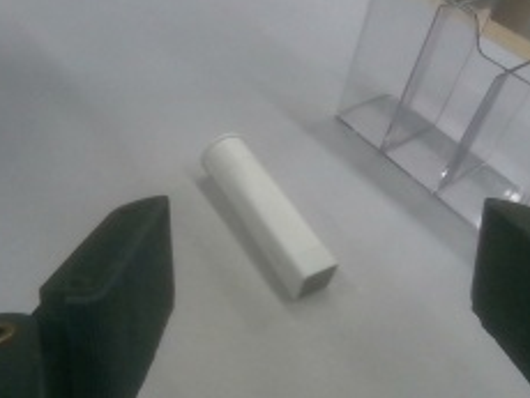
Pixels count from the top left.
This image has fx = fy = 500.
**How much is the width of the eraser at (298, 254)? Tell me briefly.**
For the eraser at (298, 254), the width is 2.3 cm.

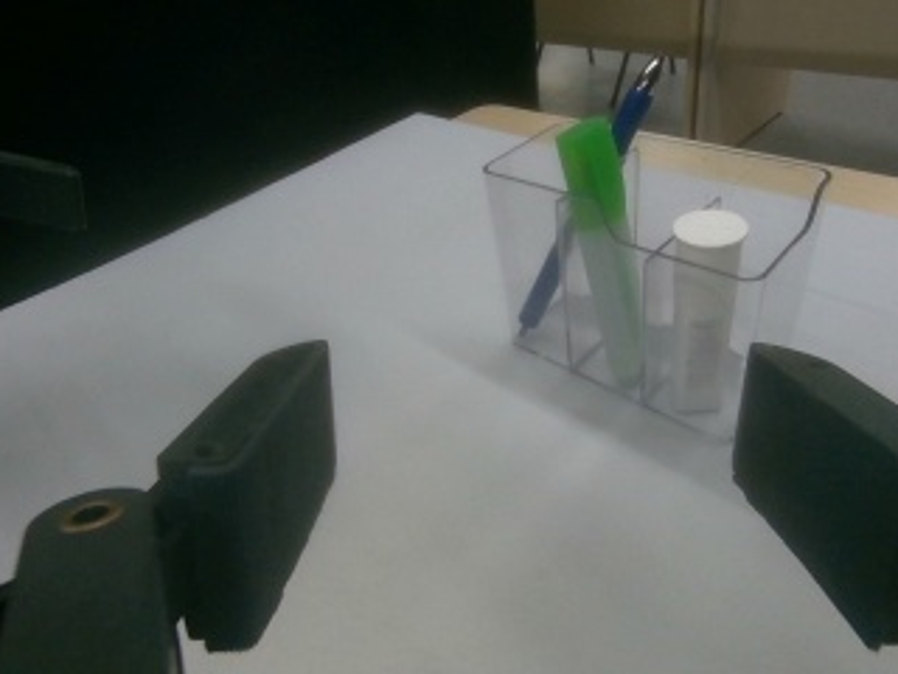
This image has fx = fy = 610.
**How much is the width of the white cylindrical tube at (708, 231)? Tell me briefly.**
For the white cylindrical tube at (708, 231), the width is 2.2 cm.

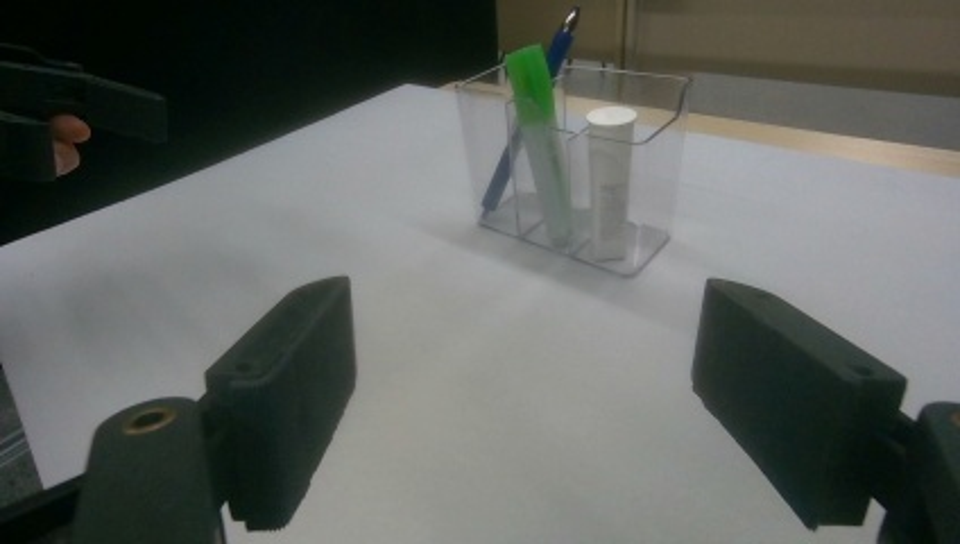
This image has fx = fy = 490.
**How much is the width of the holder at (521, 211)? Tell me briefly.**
For the holder at (521, 211), the width is 13.4 cm.

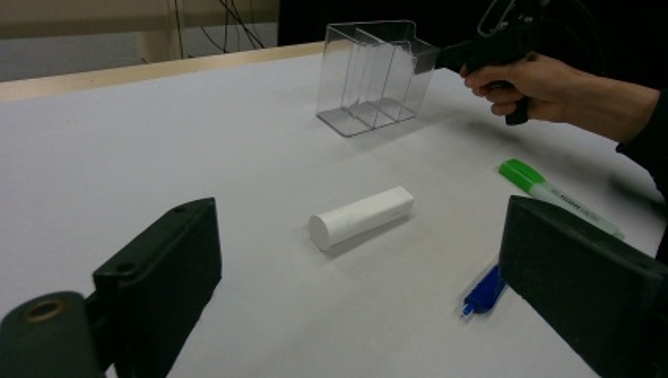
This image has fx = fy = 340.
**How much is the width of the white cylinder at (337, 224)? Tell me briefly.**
For the white cylinder at (337, 224), the width is 2.2 cm.

